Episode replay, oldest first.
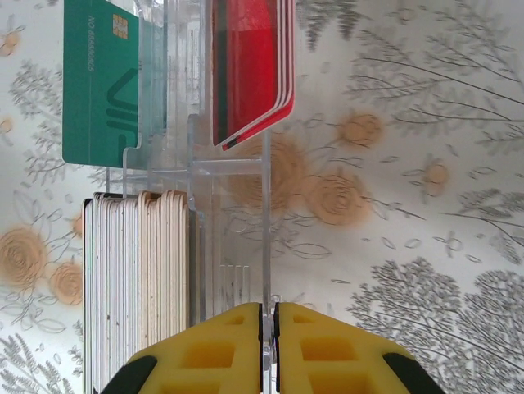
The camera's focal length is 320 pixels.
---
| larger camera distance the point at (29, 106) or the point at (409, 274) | the point at (29, 106) |
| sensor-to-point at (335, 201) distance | 172 mm |
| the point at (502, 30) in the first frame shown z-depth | 159 mm |
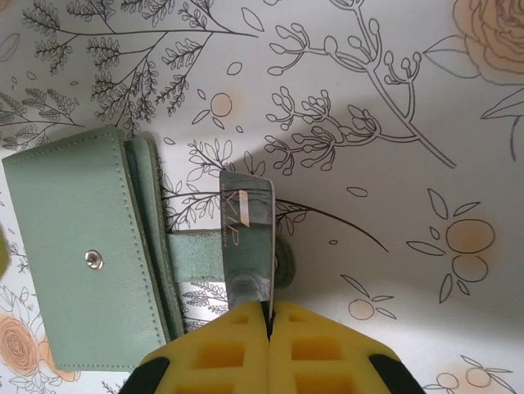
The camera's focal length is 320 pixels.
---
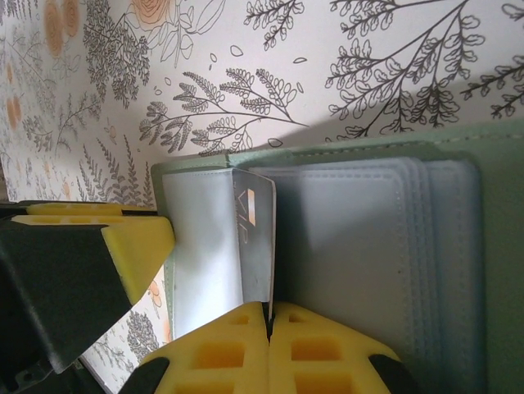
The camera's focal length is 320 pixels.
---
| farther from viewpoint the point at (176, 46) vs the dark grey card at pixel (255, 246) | the point at (176, 46) |
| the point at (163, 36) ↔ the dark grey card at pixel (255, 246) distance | 106 mm |
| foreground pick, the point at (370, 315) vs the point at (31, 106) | the point at (370, 315) |
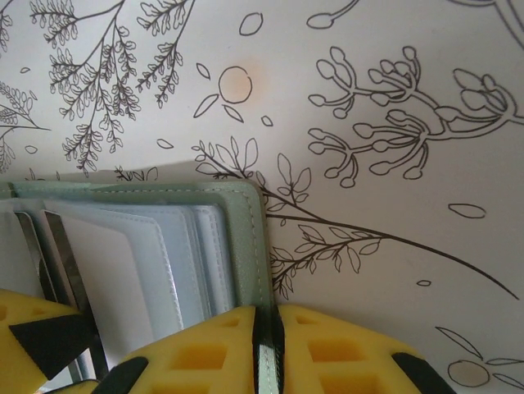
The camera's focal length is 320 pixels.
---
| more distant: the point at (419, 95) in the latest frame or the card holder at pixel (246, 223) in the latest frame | the card holder at pixel (246, 223) in the latest frame |
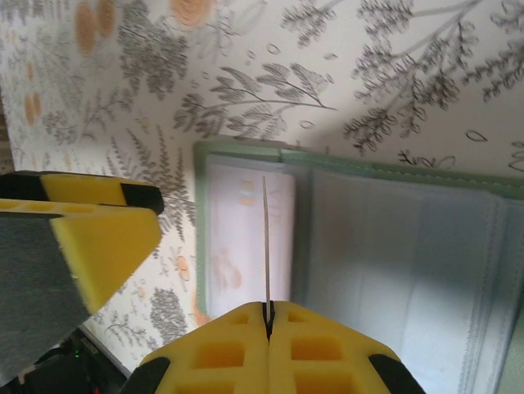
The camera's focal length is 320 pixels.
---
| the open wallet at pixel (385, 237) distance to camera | 107 mm |
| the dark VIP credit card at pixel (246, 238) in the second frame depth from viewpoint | 98 mm |
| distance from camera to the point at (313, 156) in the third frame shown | 98 mm |
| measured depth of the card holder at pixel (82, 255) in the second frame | 138 mm |
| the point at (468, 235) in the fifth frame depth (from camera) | 91 mm |
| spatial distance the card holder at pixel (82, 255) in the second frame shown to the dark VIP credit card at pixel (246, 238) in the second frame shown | 85 mm |
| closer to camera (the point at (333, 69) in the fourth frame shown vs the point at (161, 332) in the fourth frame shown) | the point at (333, 69) in the fourth frame shown |
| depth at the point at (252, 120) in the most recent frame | 154 mm |
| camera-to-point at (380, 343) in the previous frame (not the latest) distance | 66 mm |
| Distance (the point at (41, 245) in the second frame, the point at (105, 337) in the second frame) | 52 mm |
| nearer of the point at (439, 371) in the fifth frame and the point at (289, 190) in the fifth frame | the point at (439, 371) in the fifth frame |
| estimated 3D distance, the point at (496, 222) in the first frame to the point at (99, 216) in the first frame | 179 mm |
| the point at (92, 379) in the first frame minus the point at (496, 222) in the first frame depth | -50 mm |
